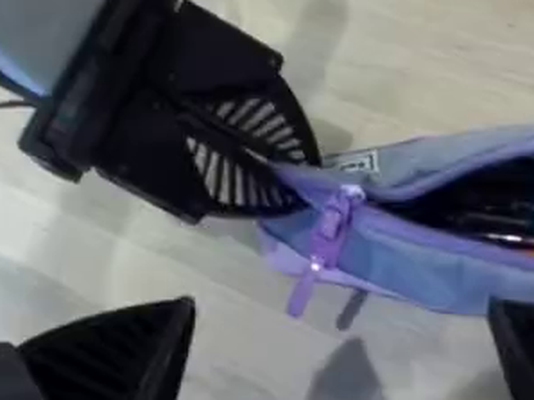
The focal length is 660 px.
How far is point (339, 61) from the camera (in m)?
0.42
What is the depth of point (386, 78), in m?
0.41
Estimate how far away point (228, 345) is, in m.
0.40
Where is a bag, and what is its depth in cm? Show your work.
Location: (370, 243)
Opposite edges: (471, 132), (476, 315)
Span in pixels = √((476 − 471)² + (315 − 132)²) = 183 px
Physical span ≈ 8.8 cm
Distance = focal length × physical span ÷ span in pixels = 660 × 8.8 ÷ 183 = 31.7 cm
